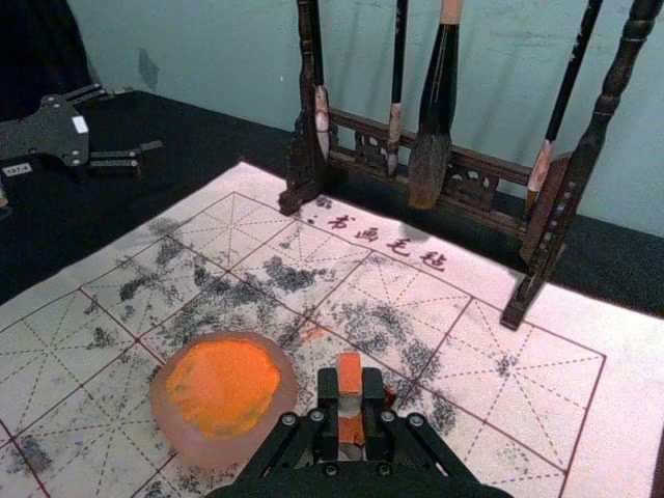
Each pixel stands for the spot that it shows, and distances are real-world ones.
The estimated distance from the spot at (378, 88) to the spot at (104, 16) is 0.57m.
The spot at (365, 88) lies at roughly 0.49m from the camera.
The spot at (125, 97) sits 0.38m from the camera.
